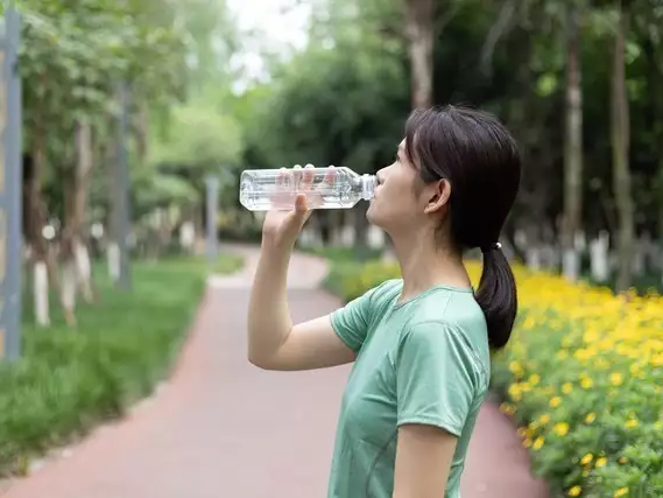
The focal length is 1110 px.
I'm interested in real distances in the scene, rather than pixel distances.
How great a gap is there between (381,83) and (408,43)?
3.56 m

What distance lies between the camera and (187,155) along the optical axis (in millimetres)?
46247

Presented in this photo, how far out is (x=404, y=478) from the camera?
5.97 feet

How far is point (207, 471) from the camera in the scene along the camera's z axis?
6.96 m

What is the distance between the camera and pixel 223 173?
156 feet

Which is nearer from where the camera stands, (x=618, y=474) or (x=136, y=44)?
(x=618, y=474)

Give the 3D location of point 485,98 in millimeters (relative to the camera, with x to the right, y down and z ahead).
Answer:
(3230, -3157, 23252)

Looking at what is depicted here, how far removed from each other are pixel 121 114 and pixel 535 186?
338 inches

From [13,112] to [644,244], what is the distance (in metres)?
19.9

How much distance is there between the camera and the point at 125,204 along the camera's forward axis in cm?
2086

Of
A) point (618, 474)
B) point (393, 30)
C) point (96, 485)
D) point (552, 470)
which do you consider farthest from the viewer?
point (393, 30)

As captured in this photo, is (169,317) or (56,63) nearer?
(56,63)

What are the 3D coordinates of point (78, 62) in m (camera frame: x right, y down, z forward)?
(-2.68, -1.98, 11.73)

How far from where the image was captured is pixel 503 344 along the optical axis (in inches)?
83.1

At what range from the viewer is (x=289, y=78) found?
26.2m

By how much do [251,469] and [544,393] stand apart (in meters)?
1.97

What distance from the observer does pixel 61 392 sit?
25.1ft

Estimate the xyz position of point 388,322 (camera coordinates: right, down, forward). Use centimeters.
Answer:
(10, 13, 203)

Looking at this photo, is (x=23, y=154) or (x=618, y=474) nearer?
(x=618, y=474)

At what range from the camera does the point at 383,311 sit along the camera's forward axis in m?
2.18

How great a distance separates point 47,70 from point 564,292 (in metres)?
5.89

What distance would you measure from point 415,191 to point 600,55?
65.6ft

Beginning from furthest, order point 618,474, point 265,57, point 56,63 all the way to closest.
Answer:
point 265,57, point 56,63, point 618,474
